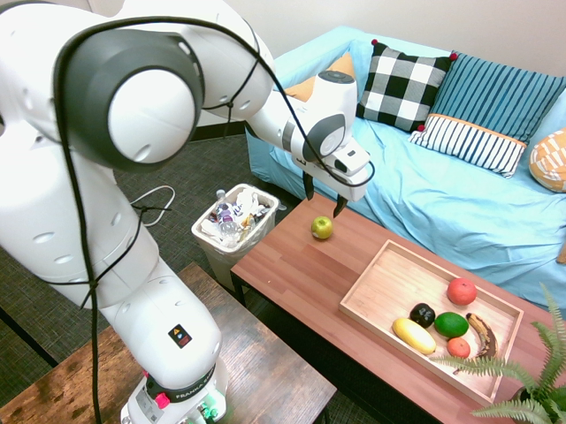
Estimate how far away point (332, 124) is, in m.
0.596
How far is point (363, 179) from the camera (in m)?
0.722
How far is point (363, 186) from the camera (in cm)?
73.4
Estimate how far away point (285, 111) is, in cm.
60.8
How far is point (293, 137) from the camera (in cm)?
59.9
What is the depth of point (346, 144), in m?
0.700
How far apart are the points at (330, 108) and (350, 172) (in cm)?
14.3
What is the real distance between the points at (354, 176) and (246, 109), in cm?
34.4
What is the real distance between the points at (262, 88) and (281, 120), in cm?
19.5
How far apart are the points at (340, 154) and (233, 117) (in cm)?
31.2
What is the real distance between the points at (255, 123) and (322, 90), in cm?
13.3
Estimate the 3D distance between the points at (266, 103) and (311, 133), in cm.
10.9
